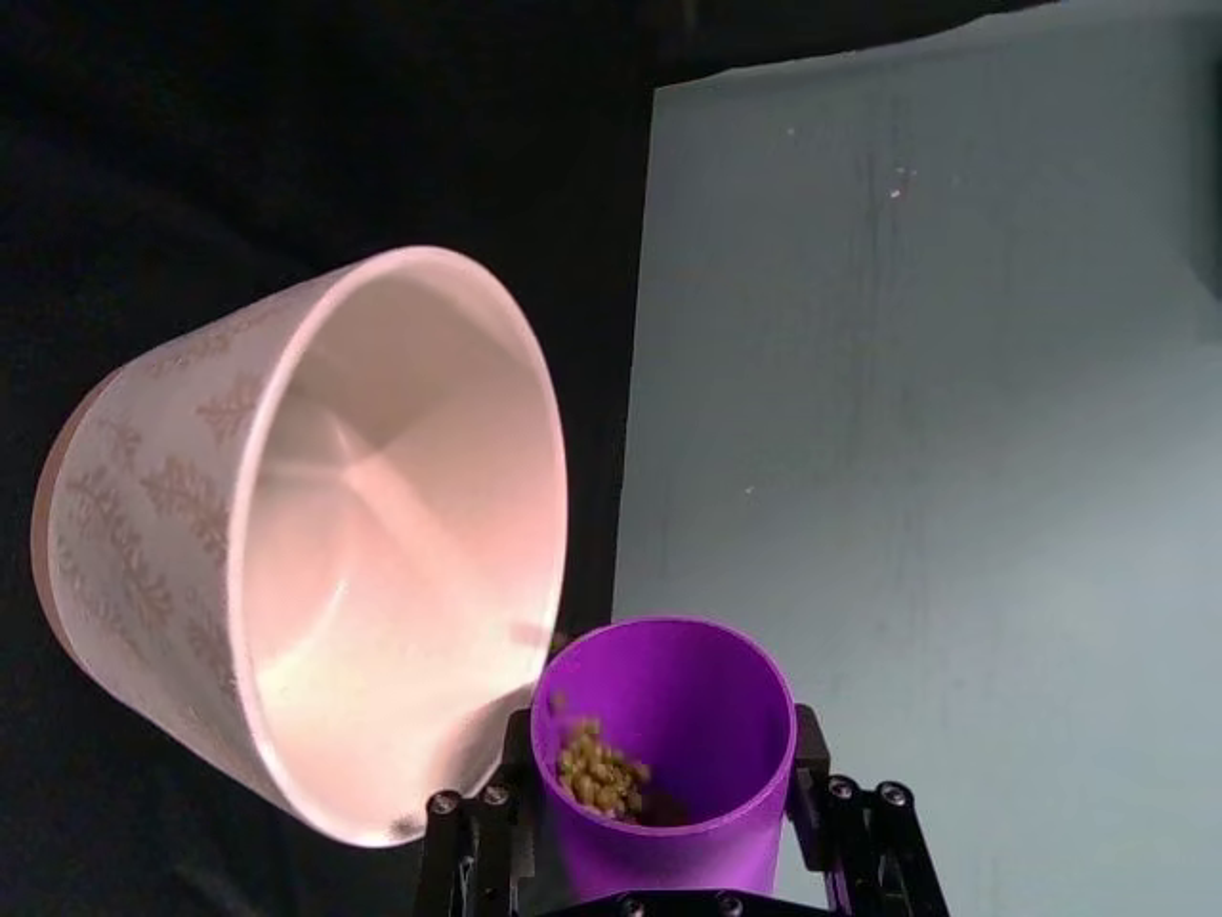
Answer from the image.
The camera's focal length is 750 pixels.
[request] How wide must the gripper open to fit around the bowl?
[reply] 13.3 centimeters
